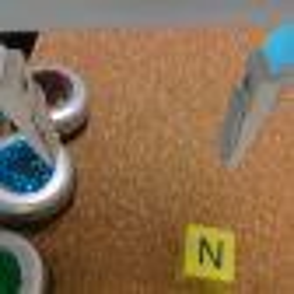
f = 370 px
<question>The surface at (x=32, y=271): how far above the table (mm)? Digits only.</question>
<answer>34</answer>
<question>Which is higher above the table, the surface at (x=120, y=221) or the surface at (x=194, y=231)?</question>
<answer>surface at (x=194, y=231)</answer>
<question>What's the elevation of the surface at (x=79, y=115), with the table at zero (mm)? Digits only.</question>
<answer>29</answer>
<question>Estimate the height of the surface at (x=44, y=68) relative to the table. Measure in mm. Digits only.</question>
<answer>40</answer>
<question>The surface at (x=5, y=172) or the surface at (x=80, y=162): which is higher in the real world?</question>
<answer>surface at (x=5, y=172)</answer>
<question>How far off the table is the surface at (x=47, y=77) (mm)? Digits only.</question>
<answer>40</answer>
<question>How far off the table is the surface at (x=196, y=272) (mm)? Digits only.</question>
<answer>34</answer>
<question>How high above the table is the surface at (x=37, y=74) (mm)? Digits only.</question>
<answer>41</answer>
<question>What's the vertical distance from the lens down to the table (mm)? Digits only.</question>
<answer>286</answer>
